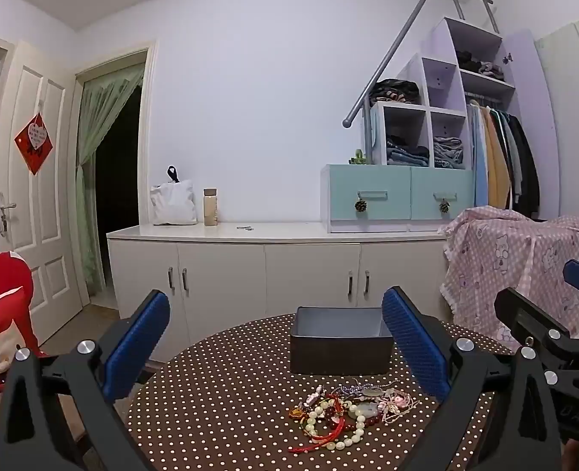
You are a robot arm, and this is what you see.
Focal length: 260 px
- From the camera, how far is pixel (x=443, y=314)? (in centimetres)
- It's about 102.8 centimetres away.
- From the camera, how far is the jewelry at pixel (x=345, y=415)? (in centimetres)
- It's about 24.8 centimetres away.
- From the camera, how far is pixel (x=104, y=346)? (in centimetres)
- It's about 6.5 centimetres away.
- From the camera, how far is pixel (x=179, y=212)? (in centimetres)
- It's about 133.5 centimetres away.
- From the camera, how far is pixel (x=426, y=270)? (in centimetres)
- It's about 99.7 centimetres away.
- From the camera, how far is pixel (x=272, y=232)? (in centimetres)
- It's about 111.4 centimetres away.
